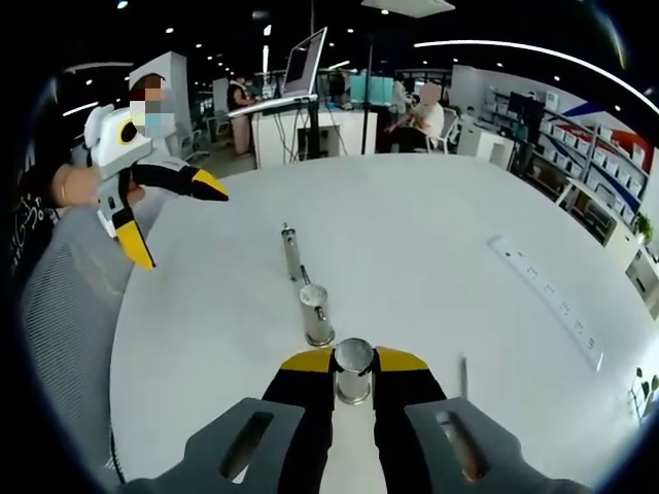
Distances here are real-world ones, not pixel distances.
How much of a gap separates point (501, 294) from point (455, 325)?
0.094 meters

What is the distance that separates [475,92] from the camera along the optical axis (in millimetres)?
3445

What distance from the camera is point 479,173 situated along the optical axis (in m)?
0.593

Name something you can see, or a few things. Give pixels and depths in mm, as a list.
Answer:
- loose cotter pin (462, 377): 153 mm

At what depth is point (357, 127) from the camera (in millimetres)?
1823

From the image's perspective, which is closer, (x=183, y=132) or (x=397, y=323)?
(x=397, y=323)

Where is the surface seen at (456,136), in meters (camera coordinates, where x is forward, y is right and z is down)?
(2.719, 1.752, -1.786)

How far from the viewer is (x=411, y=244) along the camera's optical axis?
0.962ft

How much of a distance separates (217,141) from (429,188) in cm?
470.0

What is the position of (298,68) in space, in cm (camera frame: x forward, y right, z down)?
(56.5, -16.2, -65.5)

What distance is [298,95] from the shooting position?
56.7 centimetres

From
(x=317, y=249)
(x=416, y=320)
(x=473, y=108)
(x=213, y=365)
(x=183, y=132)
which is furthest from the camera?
(x=473, y=108)

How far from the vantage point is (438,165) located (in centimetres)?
59.0

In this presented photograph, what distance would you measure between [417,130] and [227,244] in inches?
98.30

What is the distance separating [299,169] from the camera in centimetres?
50.3

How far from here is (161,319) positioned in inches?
7.06

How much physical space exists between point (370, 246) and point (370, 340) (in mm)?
134

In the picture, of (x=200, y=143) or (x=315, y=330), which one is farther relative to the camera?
(x=200, y=143)
